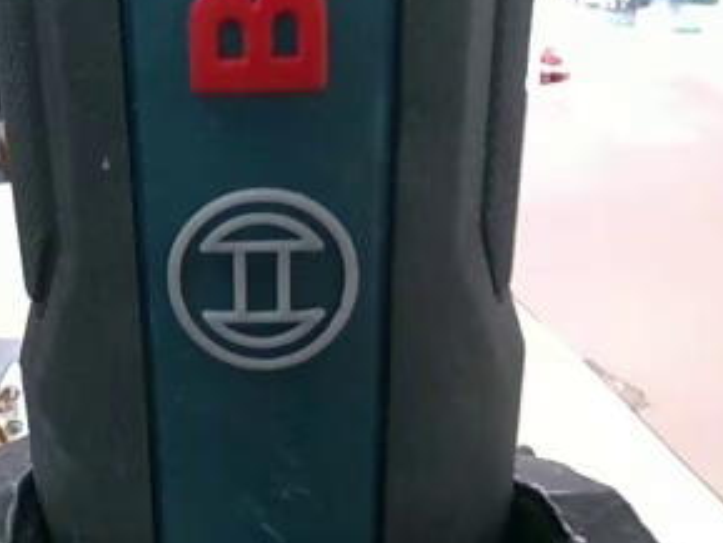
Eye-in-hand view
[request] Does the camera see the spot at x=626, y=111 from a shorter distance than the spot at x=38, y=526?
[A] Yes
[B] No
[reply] [B] No
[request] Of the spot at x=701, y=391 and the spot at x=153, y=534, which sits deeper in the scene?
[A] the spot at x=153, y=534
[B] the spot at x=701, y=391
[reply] [B] the spot at x=701, y=391
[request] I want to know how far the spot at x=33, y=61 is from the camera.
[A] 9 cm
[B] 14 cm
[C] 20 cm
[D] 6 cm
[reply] [D] 6 cm
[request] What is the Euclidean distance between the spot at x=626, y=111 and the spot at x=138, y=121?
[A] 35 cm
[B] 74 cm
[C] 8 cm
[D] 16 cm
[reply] [B] 74 cm
